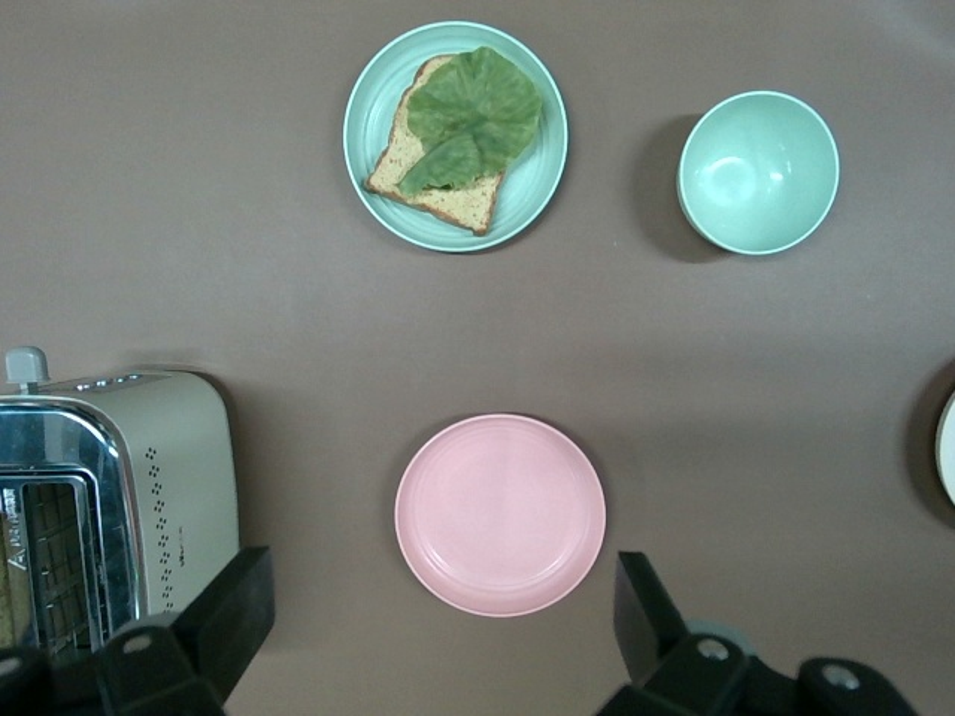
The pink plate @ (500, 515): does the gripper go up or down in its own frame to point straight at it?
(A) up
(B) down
(B) down
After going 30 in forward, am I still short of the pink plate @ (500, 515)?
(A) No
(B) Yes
(A) No
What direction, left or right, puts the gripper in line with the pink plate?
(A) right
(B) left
(A) right
